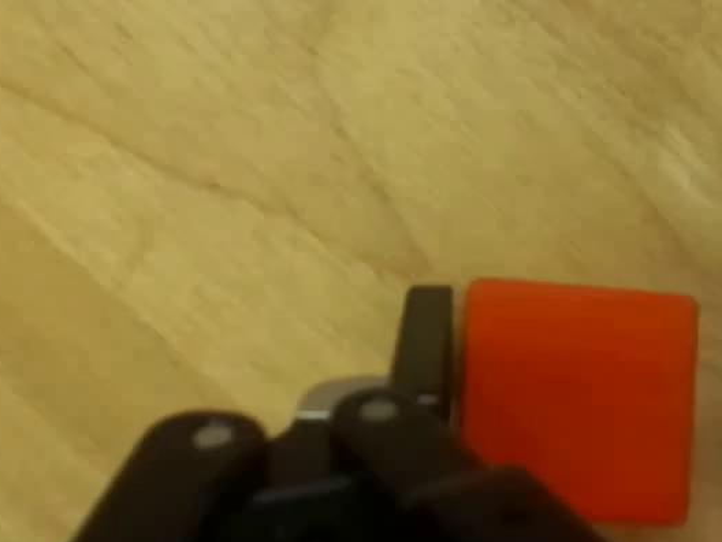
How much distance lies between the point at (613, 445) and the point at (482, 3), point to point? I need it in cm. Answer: 8.0 cm.
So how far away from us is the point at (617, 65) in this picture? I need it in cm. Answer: 16.9 cm.
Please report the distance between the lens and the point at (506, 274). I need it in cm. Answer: 16.8 cm.
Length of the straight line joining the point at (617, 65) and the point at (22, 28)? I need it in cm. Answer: 10.3 cm.
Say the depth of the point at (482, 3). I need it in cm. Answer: 17.2 cm.
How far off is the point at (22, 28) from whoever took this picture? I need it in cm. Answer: 17.8 cm.
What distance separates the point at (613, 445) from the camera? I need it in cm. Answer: 13.6 cm.
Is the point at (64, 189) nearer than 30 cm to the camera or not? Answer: Yes.
